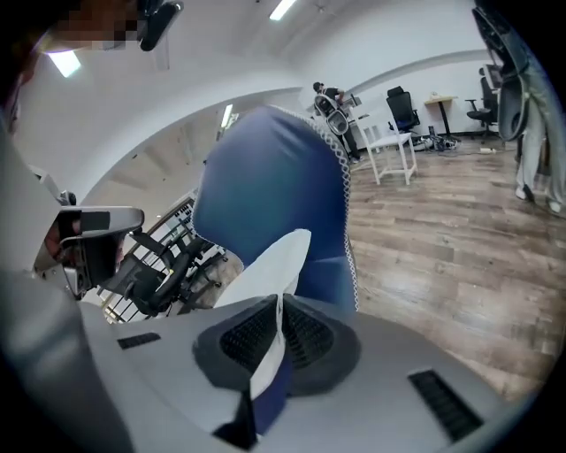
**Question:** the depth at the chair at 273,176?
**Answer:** Close to 258mm.

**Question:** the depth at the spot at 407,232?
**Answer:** Close to 630mm.

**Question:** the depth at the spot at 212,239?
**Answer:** Close to 390mm.

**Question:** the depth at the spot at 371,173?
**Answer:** Close to 1500mm.

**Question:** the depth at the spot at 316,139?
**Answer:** Close to 194mm.

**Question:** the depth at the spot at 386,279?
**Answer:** Close to 521mm.

